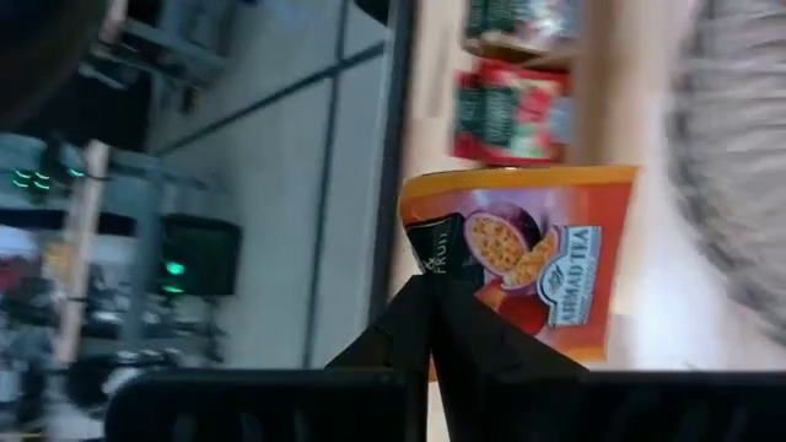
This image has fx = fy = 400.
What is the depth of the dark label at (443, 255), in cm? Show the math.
Actual size ~ 1.3 cm
Edges: (421, 264), (467, 247)
Apparent size = sqrt((467 - 421)**2 + (264 - 247)**2) = 49 px
Depth = focal length * actual size / apparent size = 400 * 1.3 / 49 = 10.6 cm
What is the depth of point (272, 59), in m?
2.947
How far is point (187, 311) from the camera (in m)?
2.896
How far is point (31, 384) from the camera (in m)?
2.532
